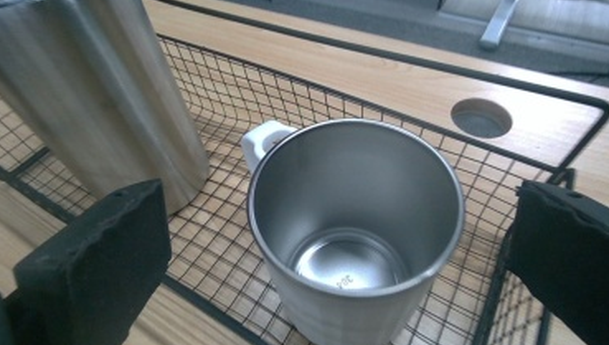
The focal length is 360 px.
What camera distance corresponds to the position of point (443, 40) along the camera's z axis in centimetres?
150.3

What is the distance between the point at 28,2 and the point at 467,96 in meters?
0.317

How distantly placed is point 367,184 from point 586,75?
153.2 centimetres

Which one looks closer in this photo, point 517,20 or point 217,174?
point 217,174

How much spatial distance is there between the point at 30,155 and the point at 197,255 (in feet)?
0.659

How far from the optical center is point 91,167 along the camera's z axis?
0.701 feet

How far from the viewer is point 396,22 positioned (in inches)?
63.40

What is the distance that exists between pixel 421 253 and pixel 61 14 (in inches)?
8.13

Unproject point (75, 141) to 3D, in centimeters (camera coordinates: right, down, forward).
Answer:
(-12.8, -1.8, 20.0)

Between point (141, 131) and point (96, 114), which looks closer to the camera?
point (96, 114)

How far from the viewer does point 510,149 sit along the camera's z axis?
0.284m

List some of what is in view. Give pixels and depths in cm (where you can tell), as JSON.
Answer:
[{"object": "tall steel tumbler", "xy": [81, 80], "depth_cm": 18.1}, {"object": "black wire basket", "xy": [535, 98]}, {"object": "steel mug", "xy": [354, 238], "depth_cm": 23.0}]

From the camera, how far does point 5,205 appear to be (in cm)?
28.6

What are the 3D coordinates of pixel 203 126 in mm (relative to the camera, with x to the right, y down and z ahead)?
(-91, -42, 324)

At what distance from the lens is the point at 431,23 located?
62.28 inches

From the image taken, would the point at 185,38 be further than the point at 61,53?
Yes

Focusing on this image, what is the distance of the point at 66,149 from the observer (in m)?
0.204

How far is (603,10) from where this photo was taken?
60.72 inches
